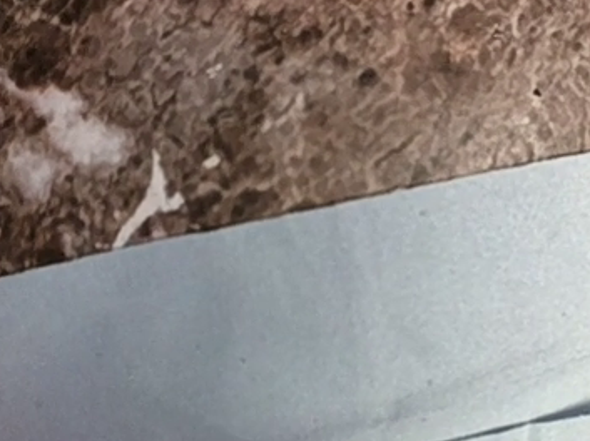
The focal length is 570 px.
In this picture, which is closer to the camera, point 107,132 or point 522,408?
point 107,132

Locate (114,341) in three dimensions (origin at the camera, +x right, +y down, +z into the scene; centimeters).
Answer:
(-2.7, 1.8, 8.3)

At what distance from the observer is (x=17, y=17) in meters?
0.072

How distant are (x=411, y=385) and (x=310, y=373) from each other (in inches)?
0.71

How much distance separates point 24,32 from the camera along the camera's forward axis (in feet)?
0.239

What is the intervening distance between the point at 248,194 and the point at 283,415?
3.6cm

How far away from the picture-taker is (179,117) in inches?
3.12

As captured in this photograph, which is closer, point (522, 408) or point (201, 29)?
point (201, 29)

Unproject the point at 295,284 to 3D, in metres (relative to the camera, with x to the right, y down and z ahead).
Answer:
(0.000, 0.010, 0.086)

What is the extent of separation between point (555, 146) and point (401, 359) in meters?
0.045

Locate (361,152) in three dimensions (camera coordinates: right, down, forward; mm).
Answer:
(10, -10, 85)

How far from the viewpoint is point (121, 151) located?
79 millimetres

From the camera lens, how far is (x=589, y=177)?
3.66 inches

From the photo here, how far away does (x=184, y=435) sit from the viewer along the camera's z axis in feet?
0.286

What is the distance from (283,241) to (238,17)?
33 millimetres

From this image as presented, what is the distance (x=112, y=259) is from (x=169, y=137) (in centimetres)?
1.9

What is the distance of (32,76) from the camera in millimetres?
74

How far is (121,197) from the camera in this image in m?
0.080

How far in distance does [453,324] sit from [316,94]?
0.044 m

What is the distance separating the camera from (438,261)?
0.294 ft
